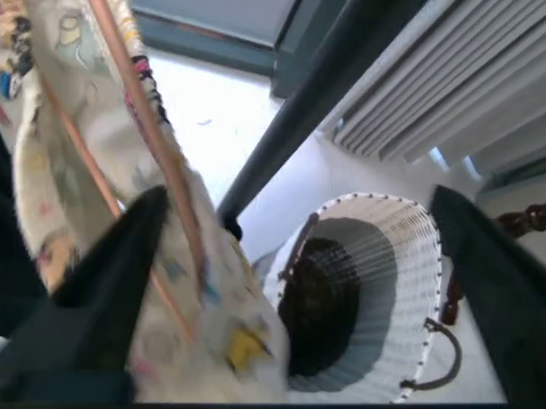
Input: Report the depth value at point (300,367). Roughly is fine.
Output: 98 cm
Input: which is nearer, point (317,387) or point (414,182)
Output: Point (317,387)
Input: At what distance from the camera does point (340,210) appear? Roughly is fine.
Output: 85 cm
